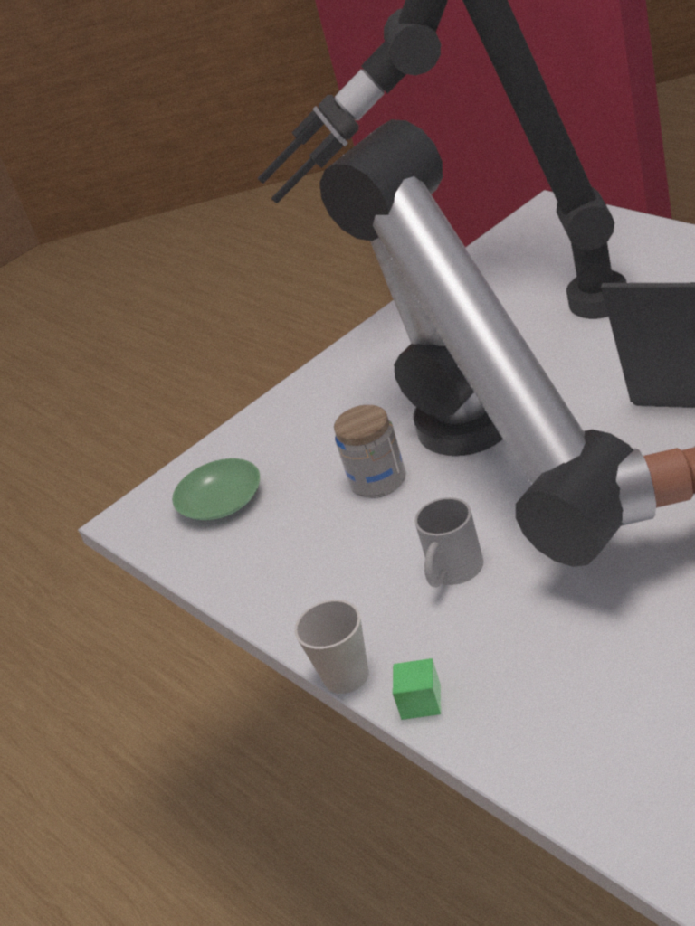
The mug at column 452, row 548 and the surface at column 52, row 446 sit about 2.0 m from each other.
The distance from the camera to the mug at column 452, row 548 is 1.6 m.
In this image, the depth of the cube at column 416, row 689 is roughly 1.4 m.
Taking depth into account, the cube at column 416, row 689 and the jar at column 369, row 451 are 0.4 m apart.
